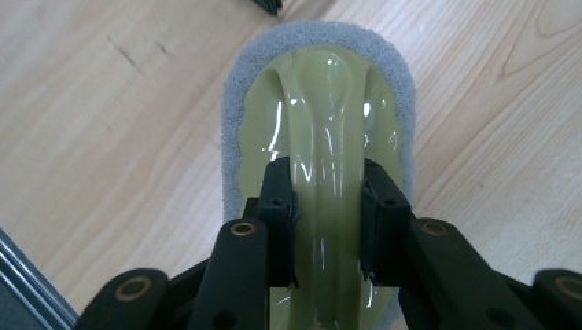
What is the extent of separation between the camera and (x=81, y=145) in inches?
7.89

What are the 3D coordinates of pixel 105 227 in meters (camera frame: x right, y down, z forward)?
(-0.123, 0.042, 0.196)

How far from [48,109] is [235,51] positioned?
138mm

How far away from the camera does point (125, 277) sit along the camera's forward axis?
6.0 cm

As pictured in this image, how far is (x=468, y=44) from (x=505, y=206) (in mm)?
93

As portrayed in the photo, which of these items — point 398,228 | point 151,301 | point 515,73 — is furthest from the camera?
point 515,73

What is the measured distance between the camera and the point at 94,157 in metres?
0.199

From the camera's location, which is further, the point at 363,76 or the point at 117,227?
the point at 117,227

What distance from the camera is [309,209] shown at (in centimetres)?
8.4

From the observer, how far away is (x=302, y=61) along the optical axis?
89 mm

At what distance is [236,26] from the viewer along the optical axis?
189 millimetres

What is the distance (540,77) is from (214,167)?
0.192 metres

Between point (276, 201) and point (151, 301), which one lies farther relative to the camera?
point (276, 201)

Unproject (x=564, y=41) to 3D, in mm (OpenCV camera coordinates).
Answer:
(148, -66, 159)

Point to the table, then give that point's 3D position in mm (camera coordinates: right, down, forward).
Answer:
(103, 103), at (-126, -41, 199)

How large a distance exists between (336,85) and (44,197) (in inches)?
8.72

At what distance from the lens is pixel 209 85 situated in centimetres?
19.0

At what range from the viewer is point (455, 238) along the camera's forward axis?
0.068 meters
